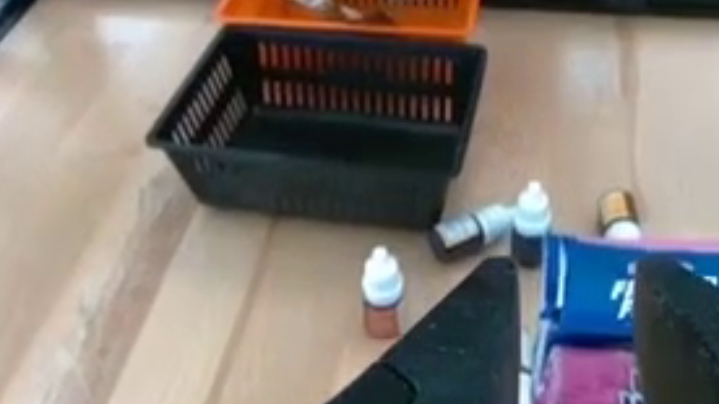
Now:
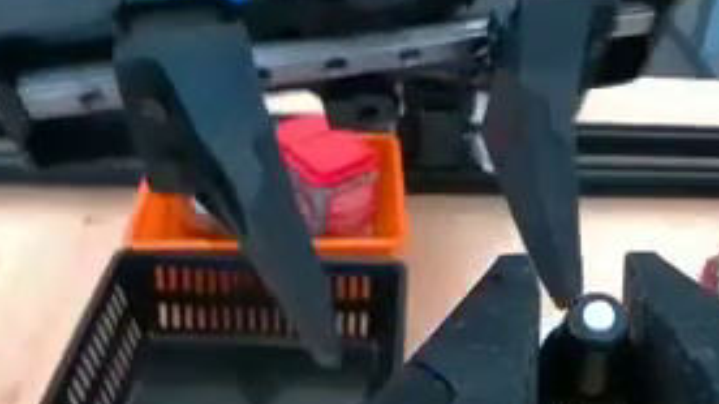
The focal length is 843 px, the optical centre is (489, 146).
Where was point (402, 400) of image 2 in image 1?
on the gripper
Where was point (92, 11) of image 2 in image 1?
moved
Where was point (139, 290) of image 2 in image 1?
[245, 66]
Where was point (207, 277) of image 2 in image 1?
[304, 55]
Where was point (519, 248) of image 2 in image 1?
[611, 59]
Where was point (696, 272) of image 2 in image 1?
out of view
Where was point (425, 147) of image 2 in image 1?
out of view
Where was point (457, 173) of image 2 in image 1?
out of view
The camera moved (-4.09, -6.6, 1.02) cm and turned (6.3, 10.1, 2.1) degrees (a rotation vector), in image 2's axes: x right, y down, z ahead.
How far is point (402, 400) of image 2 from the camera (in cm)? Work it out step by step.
In image 1: it moves with the camera, so can't triangulate
Estimated depth ≈ 6.7 cm
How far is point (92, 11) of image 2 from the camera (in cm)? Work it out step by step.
In image 1: it moved, so can't triangulate
Estimated depth ≈ 19.2 cm
